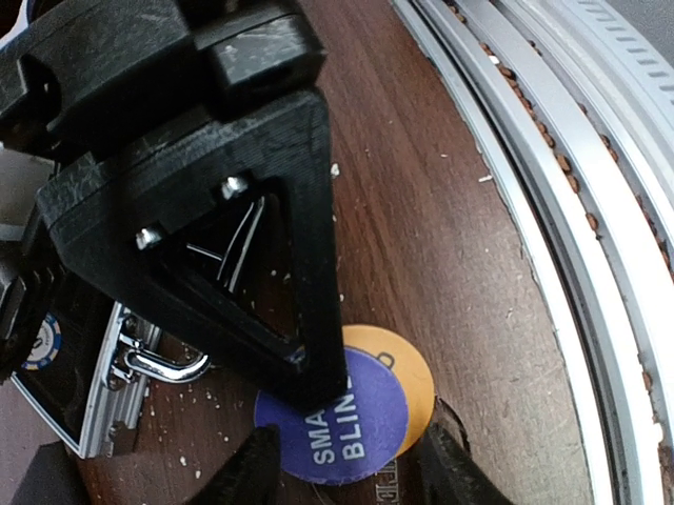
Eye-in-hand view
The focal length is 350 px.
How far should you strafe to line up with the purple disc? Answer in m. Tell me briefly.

My estimate is 0.003 meters left.

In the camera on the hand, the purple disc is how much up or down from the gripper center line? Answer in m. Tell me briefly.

A correction of 0.001 meters down.

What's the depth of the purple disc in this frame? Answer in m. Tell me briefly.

Around 0.094 meters.

